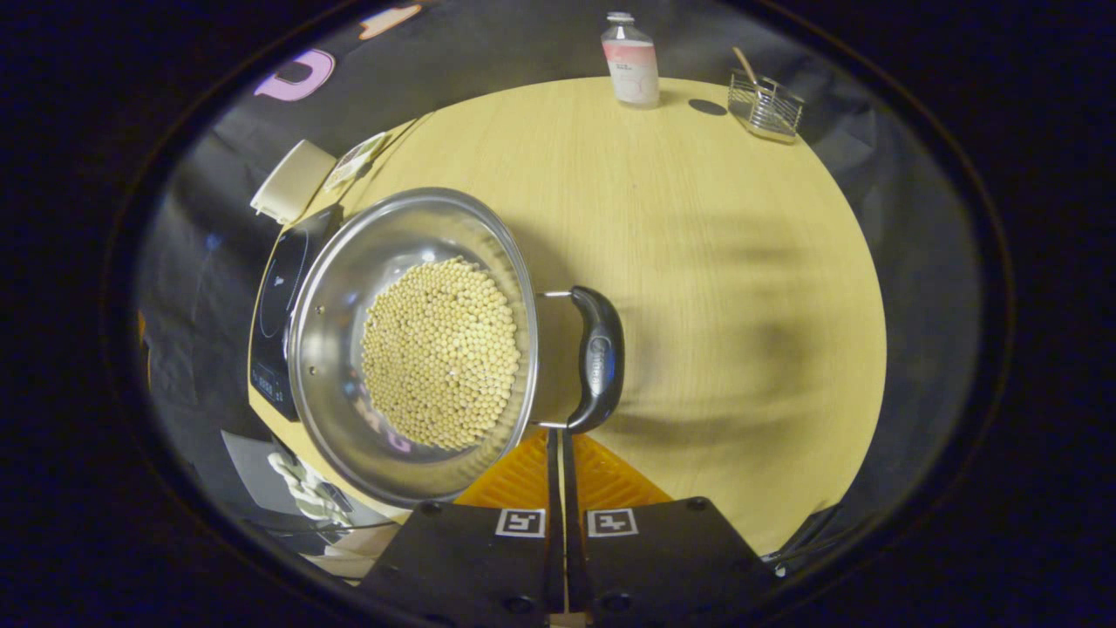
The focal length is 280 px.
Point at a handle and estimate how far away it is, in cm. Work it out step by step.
Location: (602, 337)
Edges: (579, 359), (623, 360)
Span in pixels = sqrt((623 - 579)**2 + (360 - 359)**2) = 44 px
Actual span ~ 2.1 cm
Distance from the camera = focal length * actual span / span in pixels = 280 * 2.1 / 44 = 13.4 cm
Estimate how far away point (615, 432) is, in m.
0.180
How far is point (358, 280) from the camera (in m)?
0.234
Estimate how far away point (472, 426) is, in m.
0.198
